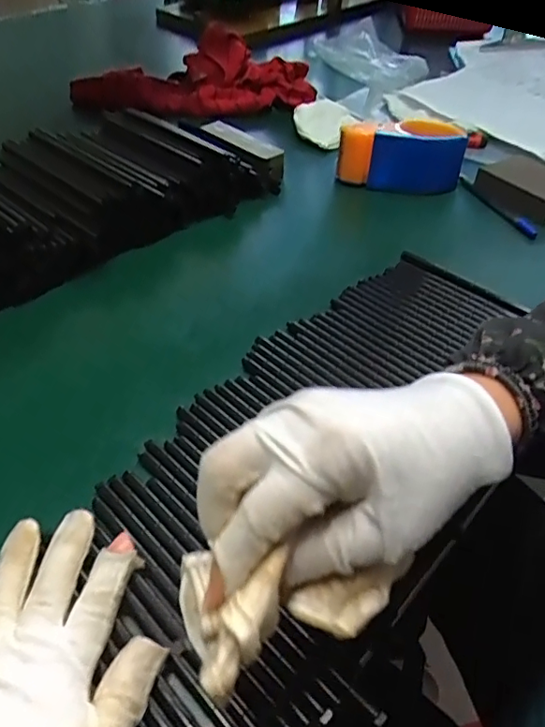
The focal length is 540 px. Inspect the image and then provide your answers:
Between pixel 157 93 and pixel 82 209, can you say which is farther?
pixel 157 93

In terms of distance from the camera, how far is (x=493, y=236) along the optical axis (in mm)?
626

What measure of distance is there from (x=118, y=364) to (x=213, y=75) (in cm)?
54.2

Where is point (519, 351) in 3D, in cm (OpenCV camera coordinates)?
(10.8, -0.5, 23.5)

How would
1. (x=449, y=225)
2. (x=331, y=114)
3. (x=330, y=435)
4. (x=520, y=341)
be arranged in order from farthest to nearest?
(x=331, y=114) → (x=449, y=225) → (x=520, y=341) → (x=330, y=435)

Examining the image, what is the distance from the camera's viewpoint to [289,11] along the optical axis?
50.99 inches

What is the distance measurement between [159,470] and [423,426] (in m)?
0.188

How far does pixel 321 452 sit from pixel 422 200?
510mm

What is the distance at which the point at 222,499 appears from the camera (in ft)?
0.666

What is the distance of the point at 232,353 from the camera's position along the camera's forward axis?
0.412m

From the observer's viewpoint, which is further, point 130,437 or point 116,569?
point 130,437

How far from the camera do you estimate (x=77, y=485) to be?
1.086 feet

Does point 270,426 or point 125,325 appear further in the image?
point 125,325

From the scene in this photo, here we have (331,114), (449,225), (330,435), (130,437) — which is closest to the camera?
(330,435)

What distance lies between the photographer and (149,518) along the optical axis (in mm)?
310

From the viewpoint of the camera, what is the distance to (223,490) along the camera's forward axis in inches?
7.94

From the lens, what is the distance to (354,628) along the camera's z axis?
0.199m

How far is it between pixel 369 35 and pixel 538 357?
90.9cm

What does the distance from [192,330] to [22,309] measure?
0.153 meters

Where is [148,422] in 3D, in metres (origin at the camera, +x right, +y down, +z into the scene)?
(-0.084, 0.040, 0.365)

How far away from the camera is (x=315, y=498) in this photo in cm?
18.8

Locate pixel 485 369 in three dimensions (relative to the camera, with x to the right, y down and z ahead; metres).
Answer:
(0.093, 0.003, 0.235)

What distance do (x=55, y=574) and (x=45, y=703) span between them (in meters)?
0.063
